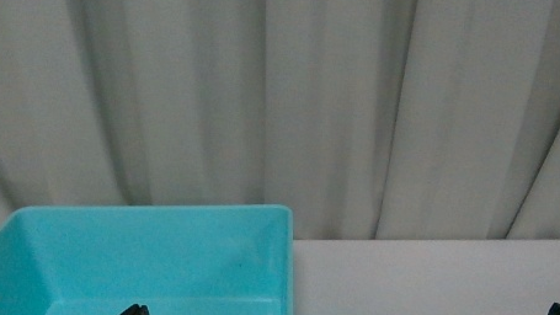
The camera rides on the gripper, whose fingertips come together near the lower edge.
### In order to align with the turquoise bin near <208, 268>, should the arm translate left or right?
Left.

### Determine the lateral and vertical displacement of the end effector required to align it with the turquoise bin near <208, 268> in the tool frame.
Left 9.1cm, then down 21.1cm.

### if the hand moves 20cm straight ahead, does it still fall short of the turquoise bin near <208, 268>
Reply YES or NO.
YES.

